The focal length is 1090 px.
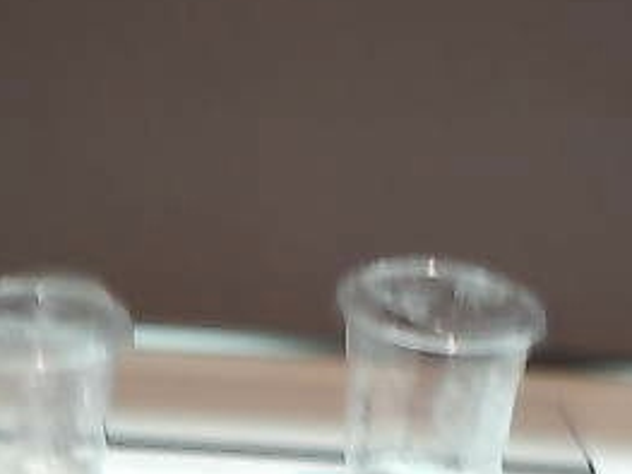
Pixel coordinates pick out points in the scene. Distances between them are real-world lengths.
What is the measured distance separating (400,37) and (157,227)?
20.7 cm

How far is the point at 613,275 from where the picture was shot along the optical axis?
2.490 feet

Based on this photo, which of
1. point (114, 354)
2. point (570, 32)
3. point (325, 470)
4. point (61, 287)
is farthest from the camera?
point (570, 32)

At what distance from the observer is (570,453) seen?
2.239ft

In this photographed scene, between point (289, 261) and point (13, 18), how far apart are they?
9.54 inches

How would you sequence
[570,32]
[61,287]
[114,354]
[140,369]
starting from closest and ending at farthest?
1. [114,354]
2. [61,287]
3. [570,32]
4. [140,369]

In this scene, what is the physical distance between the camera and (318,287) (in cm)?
75.8

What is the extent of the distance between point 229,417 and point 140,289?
121mm

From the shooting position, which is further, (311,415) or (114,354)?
(311,415)

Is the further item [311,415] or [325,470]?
[311,415]

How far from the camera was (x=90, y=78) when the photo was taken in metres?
0.70

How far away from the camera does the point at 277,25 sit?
2.267ft

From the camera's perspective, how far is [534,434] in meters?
0.70

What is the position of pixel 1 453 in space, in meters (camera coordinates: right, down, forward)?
(-0.142, 0.098, 0.490)

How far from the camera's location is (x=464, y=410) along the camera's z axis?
0.48 m

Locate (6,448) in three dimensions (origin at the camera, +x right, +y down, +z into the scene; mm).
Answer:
(-139, 95, 489)

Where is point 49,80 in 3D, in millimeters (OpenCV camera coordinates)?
(-173, -101, 700)

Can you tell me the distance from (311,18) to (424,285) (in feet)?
0.79

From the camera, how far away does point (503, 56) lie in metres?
0.70

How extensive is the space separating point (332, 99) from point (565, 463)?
0.27 m

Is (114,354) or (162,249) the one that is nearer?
(114,354)

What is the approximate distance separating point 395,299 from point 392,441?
0.211 ft

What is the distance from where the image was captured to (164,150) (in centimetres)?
71.9
